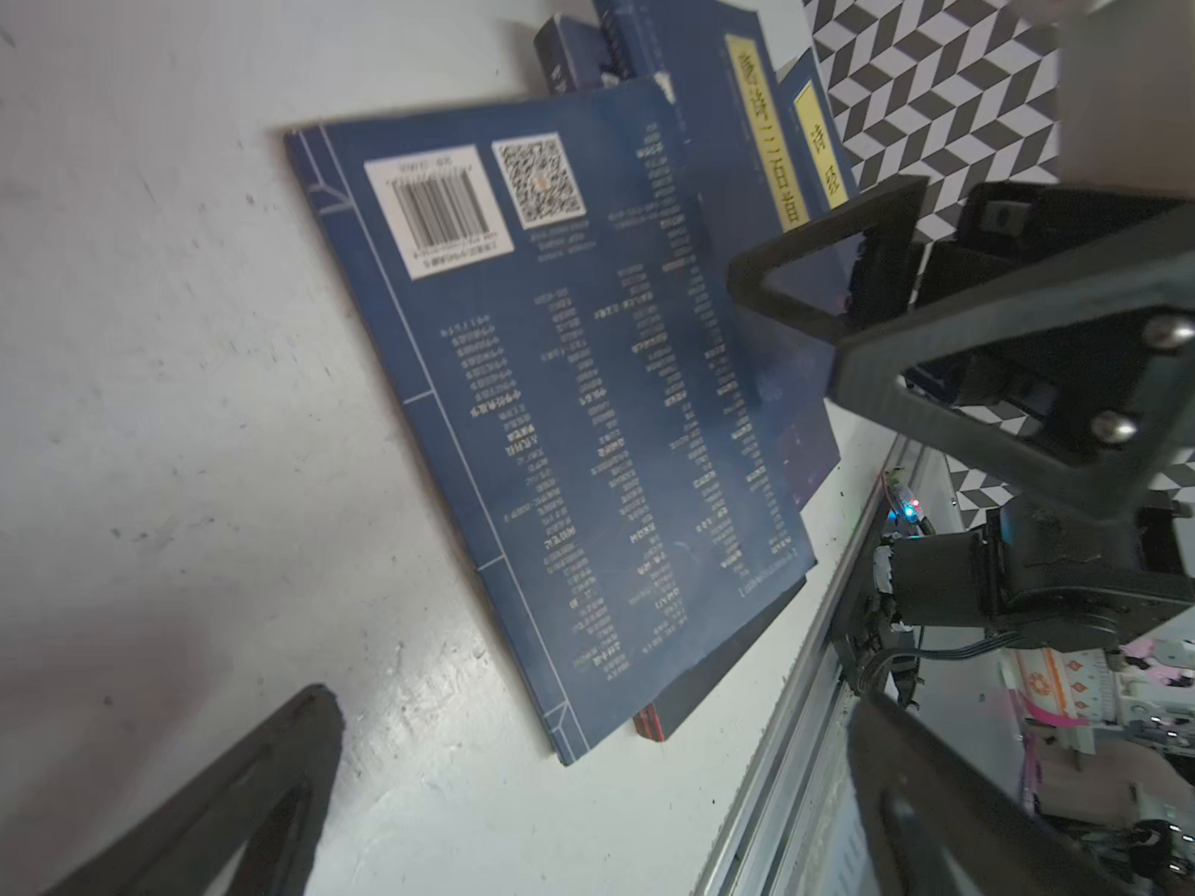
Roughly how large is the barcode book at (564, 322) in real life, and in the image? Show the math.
True span: about 20.0 cm
Endpoints: (468, 106), (712, 653)
Span in pixels = sqrt((712 - 468)^2 + (653 - 106)^2) = 599 px
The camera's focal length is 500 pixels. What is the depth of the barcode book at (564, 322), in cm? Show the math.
Depth = focal length * true span / span in pixels = 500 * 20.0 / 599 = 16.7 cm
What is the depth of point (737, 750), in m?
0.248
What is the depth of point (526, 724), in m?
0.165
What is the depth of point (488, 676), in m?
0.158
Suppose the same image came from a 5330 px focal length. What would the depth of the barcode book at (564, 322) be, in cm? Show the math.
Depth = focal length * true span / span in pixels = 5330 * 20.0 / 599 = 178.0 cm
